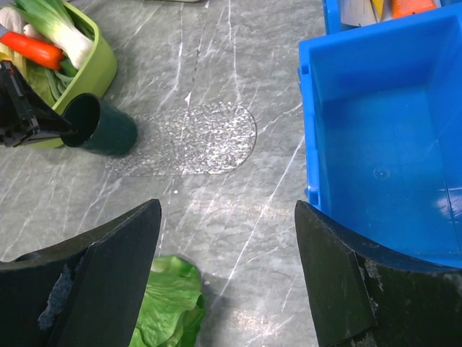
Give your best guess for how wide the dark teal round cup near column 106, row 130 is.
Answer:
I'd estimate 8.0 cm.
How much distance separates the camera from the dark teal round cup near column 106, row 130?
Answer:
I'd estimate 42.9 cm.
